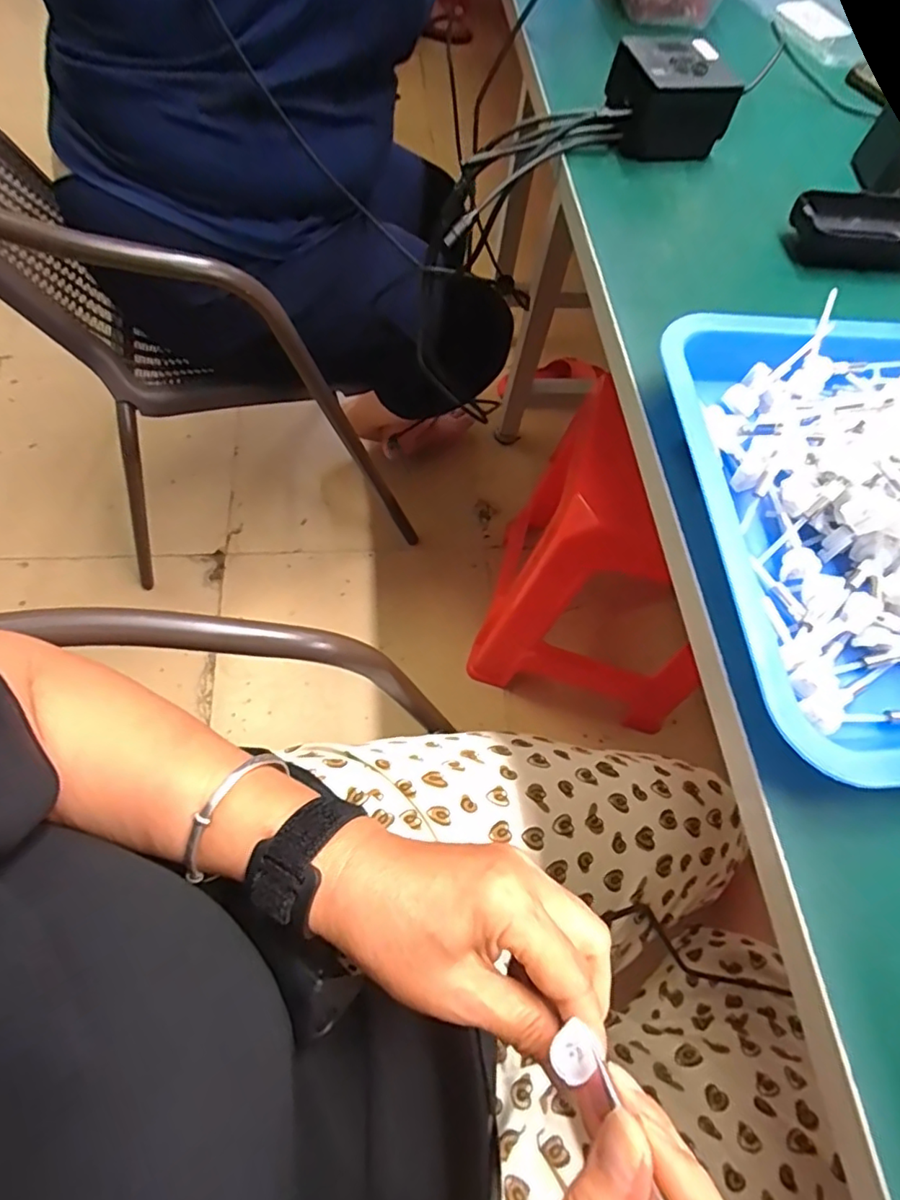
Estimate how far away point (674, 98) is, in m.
0.418
